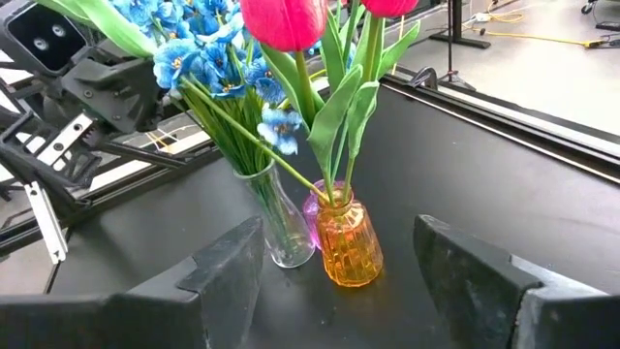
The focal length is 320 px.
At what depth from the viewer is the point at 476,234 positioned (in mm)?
364

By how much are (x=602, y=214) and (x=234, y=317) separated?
42.7 centimetres

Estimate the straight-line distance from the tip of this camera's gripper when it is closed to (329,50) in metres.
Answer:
0.165

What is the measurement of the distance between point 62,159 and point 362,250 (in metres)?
0.273

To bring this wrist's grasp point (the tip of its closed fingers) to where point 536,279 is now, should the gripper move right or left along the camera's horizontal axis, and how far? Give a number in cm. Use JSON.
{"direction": "right", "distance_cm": 3.4}

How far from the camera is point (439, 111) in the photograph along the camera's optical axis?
0.598 meters

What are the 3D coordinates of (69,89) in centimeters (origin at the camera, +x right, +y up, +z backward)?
(-17.8, 6.2, -22.5)

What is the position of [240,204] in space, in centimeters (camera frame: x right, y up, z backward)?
(-12.6, -4.8, -52.8)

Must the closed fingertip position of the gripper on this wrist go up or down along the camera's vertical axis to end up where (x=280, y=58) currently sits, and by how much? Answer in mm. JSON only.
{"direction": "up", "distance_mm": 95}

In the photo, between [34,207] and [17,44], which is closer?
[17,44]

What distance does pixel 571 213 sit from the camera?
0.353 meters

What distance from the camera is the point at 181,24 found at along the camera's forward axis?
0.222m

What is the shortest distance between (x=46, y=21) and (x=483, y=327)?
0.335 meters

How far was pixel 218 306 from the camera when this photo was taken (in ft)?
0.214

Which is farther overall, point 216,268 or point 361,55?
point 361,55

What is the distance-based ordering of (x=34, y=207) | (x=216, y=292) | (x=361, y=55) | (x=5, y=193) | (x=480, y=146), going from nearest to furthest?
(x=216, y=292) → (x=361, y=55) → (x=480, y=146) → (x=34, y=207) → (x=5, y=193)

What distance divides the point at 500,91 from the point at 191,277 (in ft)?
8.365

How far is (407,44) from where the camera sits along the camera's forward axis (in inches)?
8.94

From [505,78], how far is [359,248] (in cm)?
251.4

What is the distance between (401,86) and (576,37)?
2765 millimetres

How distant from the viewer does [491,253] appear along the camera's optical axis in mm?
76

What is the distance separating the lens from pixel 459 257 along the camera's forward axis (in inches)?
3.08

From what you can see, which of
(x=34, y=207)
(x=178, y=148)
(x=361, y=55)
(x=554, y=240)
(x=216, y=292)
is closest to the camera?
(x=216, y=292)

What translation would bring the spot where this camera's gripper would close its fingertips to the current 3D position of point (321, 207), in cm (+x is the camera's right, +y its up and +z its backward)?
(-0.5, -1.4, -20.4)

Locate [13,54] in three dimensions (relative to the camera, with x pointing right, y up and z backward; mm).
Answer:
(-227, 90, -234)

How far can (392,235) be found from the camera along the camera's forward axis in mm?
394
